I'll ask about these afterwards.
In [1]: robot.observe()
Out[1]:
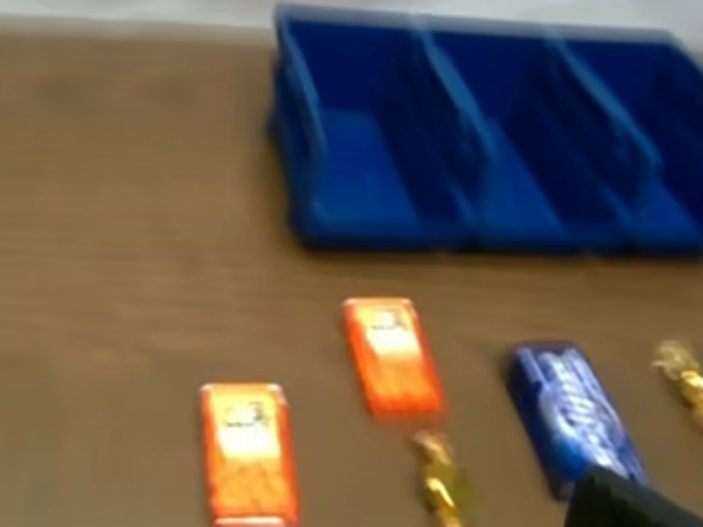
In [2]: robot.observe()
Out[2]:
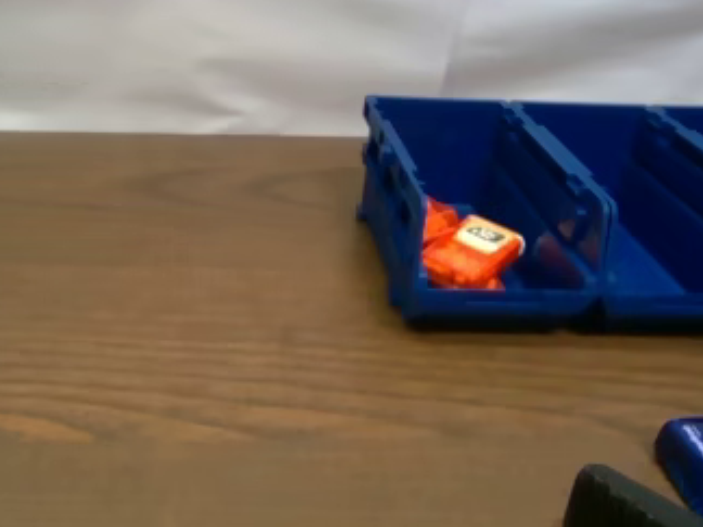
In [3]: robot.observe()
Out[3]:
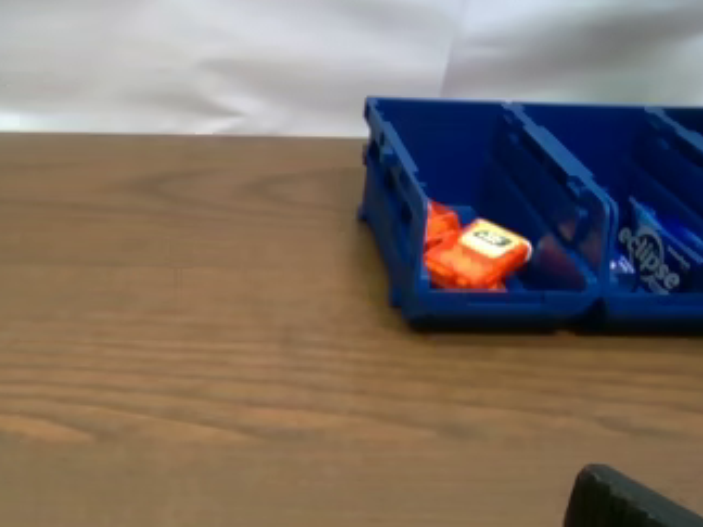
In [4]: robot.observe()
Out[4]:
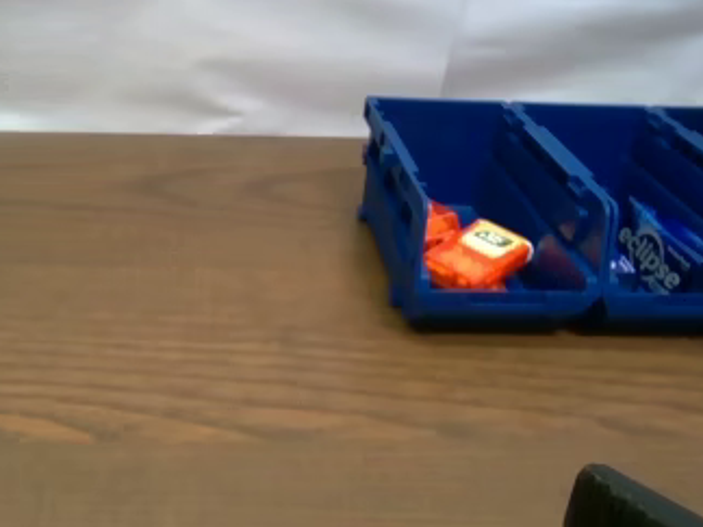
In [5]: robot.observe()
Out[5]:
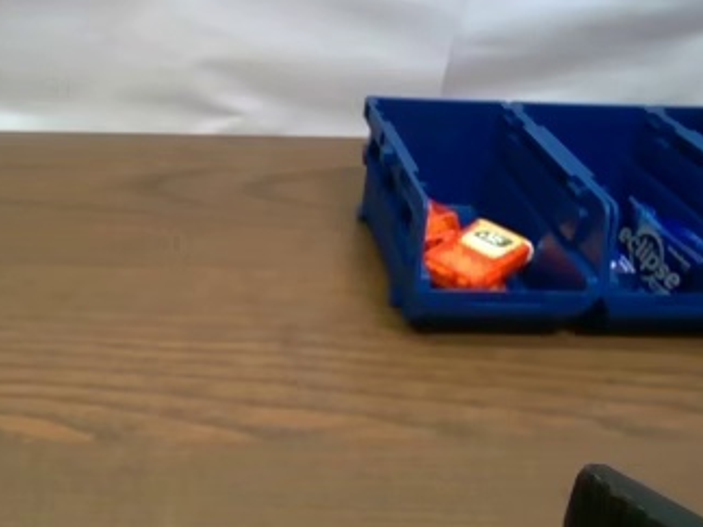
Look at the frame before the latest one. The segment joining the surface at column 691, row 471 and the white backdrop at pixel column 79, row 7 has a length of 50.1cm.
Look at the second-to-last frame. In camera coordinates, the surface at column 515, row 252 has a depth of 42.6cm.
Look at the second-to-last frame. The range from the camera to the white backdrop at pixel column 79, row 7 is 52.5cm.
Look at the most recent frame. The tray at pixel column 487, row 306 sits 39.9cm from the camera.
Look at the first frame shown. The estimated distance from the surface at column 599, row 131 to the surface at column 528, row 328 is 13.7cm.
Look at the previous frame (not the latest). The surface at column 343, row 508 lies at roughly 30.3cm from the camera.
